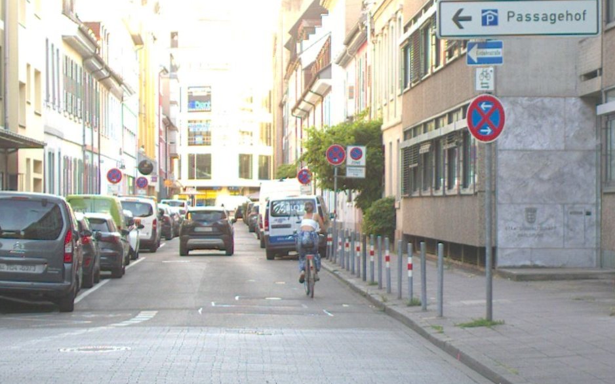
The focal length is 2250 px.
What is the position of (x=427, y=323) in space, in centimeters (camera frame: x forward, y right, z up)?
(3023, 161, -175)

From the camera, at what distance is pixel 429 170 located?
208 feet

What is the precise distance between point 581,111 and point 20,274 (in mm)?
16224

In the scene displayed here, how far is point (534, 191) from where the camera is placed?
151 ft

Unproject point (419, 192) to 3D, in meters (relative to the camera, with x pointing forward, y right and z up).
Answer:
(69.87, 3.49, 0.00)

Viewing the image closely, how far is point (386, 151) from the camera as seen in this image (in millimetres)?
66363

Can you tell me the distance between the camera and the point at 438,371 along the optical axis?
69.0 feet

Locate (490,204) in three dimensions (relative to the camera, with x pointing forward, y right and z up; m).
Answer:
(48.05, 3.91, -0.28)

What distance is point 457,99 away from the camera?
183ft

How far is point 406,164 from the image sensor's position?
75873 mm

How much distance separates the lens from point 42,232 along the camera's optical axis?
33.7m

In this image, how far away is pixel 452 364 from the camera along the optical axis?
21973 millimetres

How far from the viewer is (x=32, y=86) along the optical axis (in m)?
63.7
